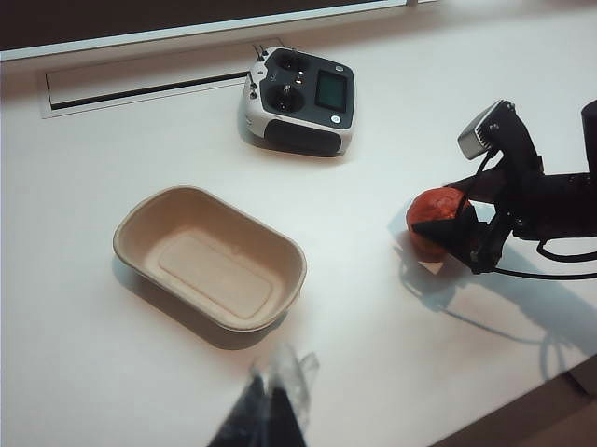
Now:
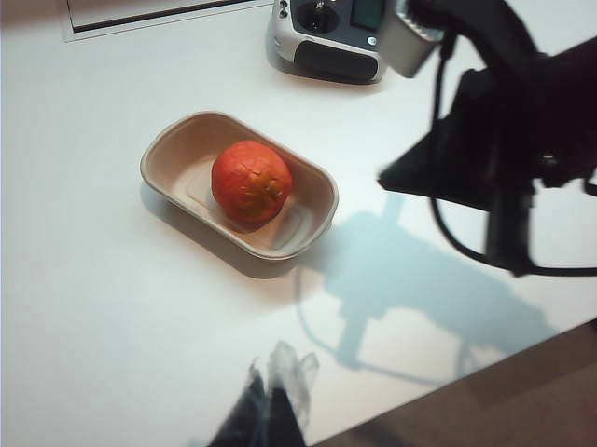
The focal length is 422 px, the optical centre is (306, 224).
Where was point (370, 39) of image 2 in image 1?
[333, 117]
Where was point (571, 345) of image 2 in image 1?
[546, 400]
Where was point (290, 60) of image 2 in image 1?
[260, 135]
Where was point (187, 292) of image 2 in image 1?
[157, 367]
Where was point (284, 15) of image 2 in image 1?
[254, 96]
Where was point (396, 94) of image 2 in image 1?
[360, 165]
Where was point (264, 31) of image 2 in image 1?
[236, 109]
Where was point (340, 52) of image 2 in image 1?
[306, 129]
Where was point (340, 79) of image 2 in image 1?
[308, 152]
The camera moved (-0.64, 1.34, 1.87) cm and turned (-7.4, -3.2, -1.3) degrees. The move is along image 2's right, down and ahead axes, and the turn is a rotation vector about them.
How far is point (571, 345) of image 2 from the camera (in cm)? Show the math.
Match in image 1: (546, 400)
Lens distortion: small
Without the rotation = (546, 400) rotated by (7.4, 3.2, 1.3) degrees = (563, 349)
Disparity in x = 563 - 571 = -8 px, too small to triangulate
Estimated depth ≈ 113.0 cm
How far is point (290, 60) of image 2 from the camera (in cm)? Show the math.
Match in image 1: (260, 135)
Lens distortion: small
Without the rotation = (260, 135) rotated by (7.4, 3.2, 1.3) degrees = (285, 76)
Disparity in y = 76 - 60 = 16 px
Pixels from centre = 76 - 224 = -148 px
Depth = (focal length × move down - pixels from centre × move ahead) / disparity = (422 × 1.34 - (-148) × 1.87) / 16 = (565.48 - (-276.76)) / 16 = 842.24 / 16 = 52.6 cm
